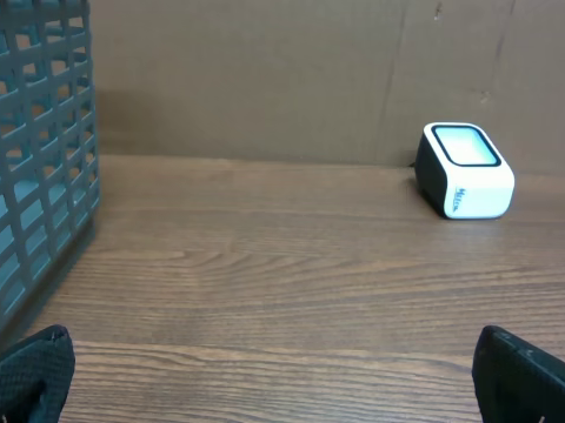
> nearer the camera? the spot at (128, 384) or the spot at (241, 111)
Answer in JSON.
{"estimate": "spot at (128, 384)"}
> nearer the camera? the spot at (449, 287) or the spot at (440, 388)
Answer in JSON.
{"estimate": "spot at (440, 388)"}
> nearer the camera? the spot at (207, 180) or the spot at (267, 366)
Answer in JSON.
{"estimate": "spot at (267, 366)"}
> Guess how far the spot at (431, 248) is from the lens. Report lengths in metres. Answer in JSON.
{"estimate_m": 0.436}
